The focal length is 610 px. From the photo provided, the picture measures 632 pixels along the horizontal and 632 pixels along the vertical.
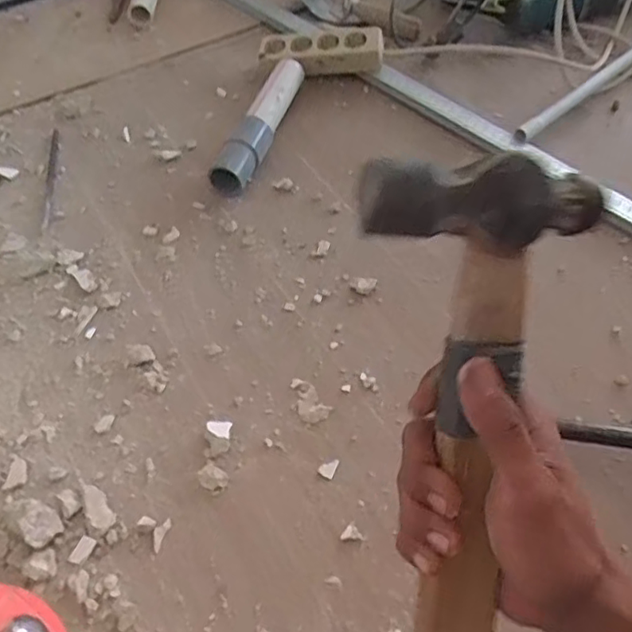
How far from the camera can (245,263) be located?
2.591ft

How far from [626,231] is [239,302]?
0.506 metres

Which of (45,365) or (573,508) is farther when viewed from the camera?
(45,365)

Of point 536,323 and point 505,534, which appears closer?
point 505,534

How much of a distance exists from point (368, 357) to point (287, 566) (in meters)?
0.241

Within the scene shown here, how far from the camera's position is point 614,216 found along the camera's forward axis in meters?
0.802

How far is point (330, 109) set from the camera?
0.970 meters

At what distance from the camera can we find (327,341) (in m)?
0.709

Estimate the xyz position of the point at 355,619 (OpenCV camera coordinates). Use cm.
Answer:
(3.5, 26.8, 53.8)

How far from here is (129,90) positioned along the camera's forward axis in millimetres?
996

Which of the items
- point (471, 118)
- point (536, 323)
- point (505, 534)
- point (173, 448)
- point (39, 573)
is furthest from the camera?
point (471, 118)

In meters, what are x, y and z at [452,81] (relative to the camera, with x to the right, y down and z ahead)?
(0.237, -0.407, 1.059)

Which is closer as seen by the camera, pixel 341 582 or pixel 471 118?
pixel 341 582

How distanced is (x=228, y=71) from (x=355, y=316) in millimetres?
542

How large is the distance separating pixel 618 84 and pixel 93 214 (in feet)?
2.742

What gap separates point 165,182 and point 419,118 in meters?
0.396

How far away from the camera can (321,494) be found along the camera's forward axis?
0.606m

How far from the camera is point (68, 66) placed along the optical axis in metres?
1.037

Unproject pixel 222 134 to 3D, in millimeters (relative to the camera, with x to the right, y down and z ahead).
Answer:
(-142, -275, 923)

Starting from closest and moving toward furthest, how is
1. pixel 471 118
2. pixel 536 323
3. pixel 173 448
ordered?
pixel 173 448 < pixel 536 323 < pixel 471 118

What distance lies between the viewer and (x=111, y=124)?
37.06 inches

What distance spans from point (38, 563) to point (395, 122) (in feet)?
2.507

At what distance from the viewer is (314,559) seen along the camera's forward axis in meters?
0.571
